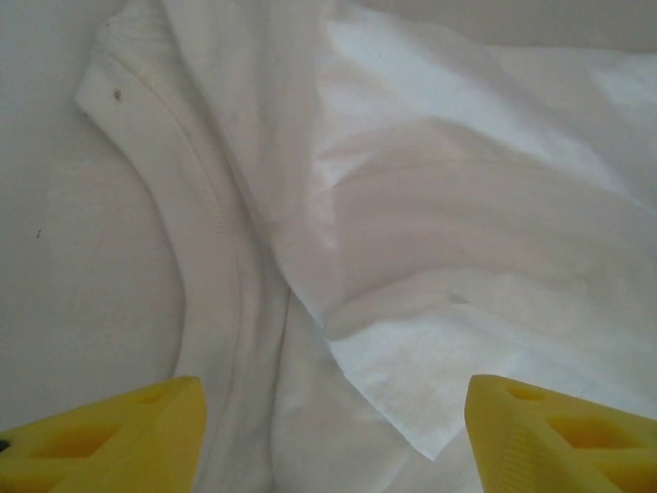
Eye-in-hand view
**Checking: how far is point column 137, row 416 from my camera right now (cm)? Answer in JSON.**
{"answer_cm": 7.2}

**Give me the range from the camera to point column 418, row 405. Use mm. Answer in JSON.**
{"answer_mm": 166}

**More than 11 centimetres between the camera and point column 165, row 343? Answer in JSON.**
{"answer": true}

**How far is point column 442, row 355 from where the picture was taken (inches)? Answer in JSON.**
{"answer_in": 6.7}

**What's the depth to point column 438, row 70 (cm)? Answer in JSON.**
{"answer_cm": 18.6}

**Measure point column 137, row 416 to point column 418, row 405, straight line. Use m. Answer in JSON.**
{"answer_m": 0.123}

